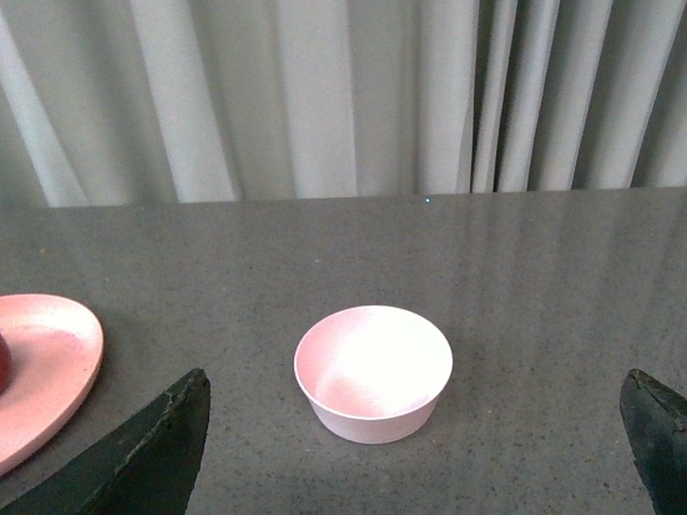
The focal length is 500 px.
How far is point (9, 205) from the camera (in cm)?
73.8
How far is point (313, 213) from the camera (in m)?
0.708
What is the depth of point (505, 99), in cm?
66.2
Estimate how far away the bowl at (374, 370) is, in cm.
40.6
